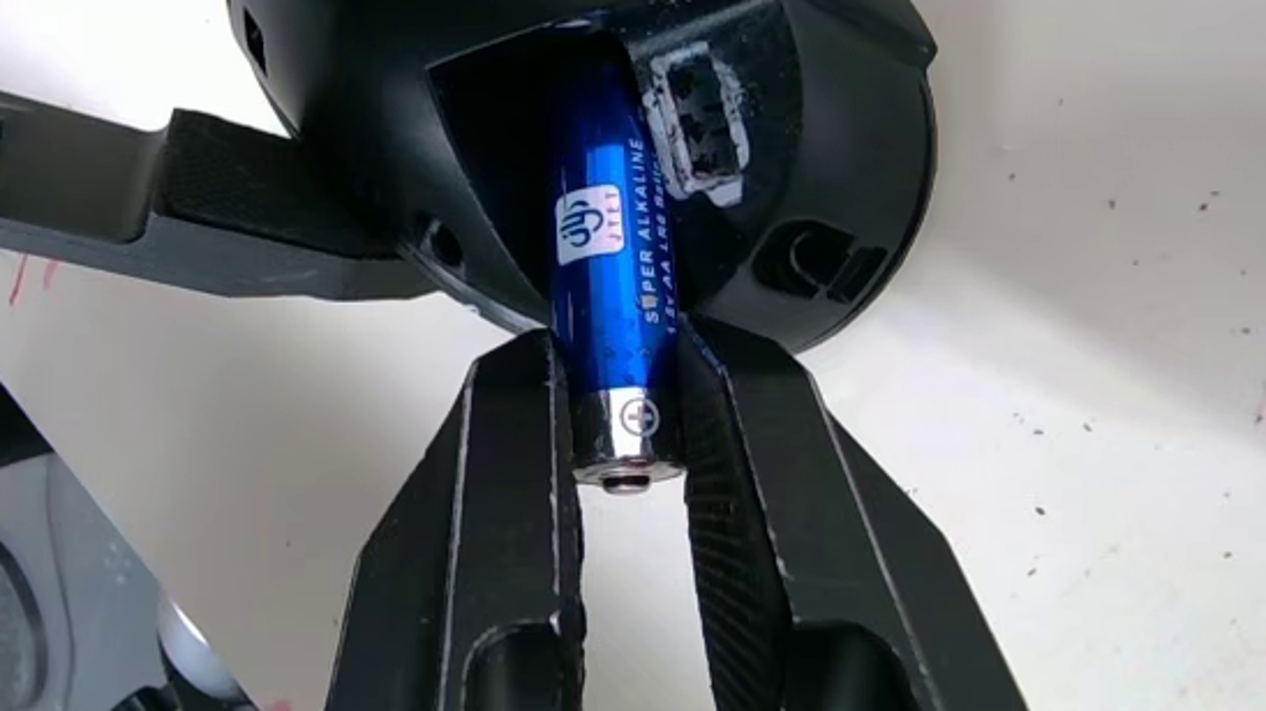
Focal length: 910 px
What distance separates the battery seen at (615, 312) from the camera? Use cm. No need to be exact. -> 10 cm or so.
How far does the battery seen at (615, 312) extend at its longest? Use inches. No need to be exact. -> Around 2 in long.
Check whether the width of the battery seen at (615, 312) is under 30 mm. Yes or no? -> Yes
